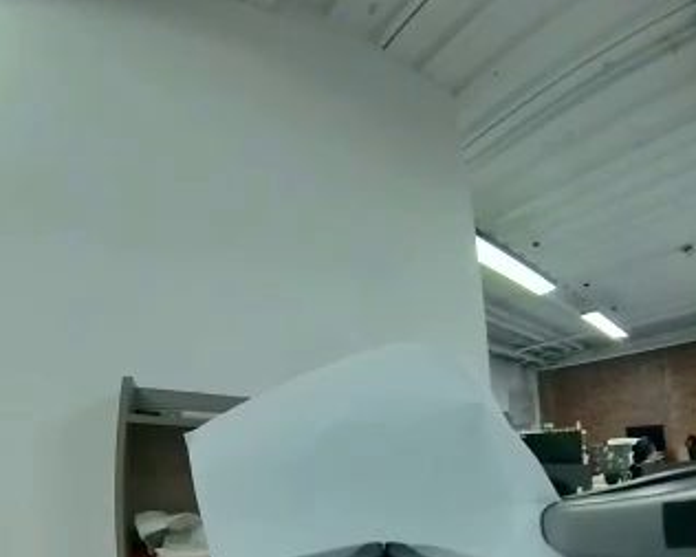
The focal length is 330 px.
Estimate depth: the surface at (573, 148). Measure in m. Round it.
As far as I can tell, the surface at (573, 148) is 1.8 m from the camera.
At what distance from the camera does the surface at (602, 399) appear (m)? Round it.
The distance from the camera to the surface at (602, 399) comes out to 3.7 m.
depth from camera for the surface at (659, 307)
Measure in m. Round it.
The distance from the camera to the surface at (659, 307) comes out to 3.1 m.
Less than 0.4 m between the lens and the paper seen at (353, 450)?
Yes.
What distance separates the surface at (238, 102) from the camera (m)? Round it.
The distance between the lens and the surface at (238, 102) is 0.9 m.
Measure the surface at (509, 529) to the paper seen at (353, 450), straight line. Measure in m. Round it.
The Euclidean distance from the surface at (509, 529) to the paper seen at (353, 450) measures 0.1 m.
